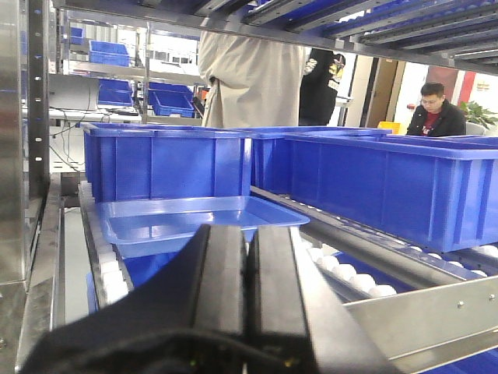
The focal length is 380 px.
how far away is the deep blue bin at (135, 164) from the camera in this shot
1) 1297 millimeters
2) 433 millimeters
3) 2246 millimeters
4) 749 millimeters
4)
100 millimeters wide hole, the deep blue bin at (135, 164) pass or not
1) No
2) Yes
1)
Tell me the actual length of the deep blue bin at (135, 164).
1) 702 millimeters
2) 331 millimeters
2)
